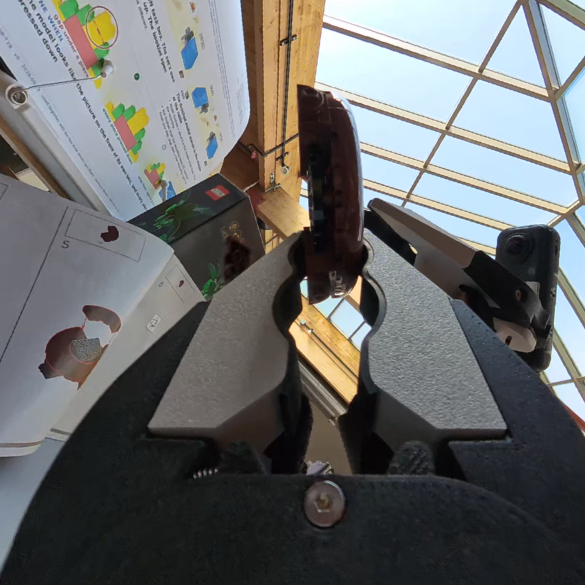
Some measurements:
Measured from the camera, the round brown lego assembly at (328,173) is 10 cm away.
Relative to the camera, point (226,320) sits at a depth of 9 cm.
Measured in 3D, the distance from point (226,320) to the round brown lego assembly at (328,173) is 5 cm.
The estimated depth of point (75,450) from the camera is 7 cm.
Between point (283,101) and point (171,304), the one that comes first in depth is point (171,304).
